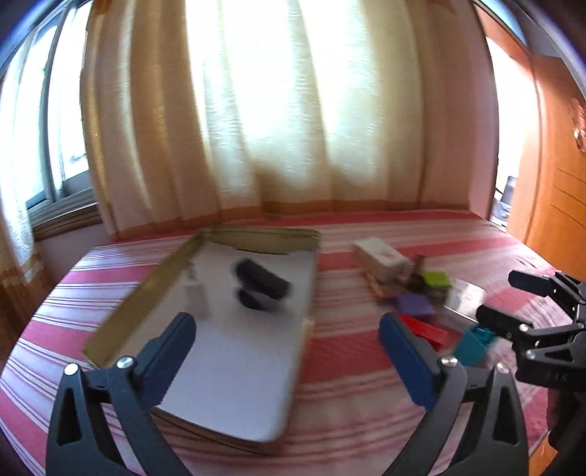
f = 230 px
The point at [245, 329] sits 225 mm from the camera.
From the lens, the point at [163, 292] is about 264 mm away.
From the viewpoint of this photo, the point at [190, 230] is 480 mm away.
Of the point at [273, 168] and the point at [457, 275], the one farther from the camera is the point at [273, 168].
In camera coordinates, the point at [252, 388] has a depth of 163 mm.
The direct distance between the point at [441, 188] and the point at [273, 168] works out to 484 mm.
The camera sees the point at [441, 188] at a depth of 520 mm.
